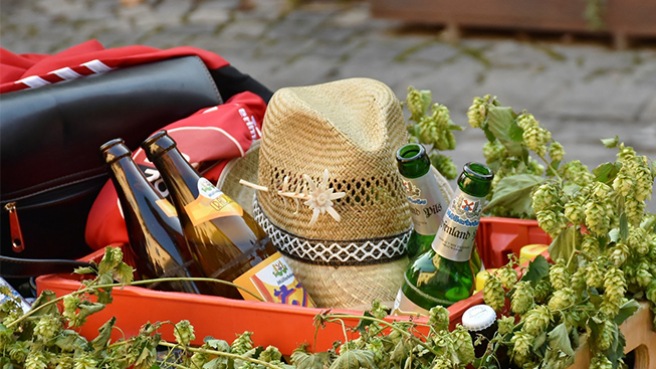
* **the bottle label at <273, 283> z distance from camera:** 46.2 inches.
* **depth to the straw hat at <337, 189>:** 47.2 inches.
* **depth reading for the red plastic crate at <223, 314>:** 43.0 inches.
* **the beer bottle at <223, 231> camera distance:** 48.5 inches.
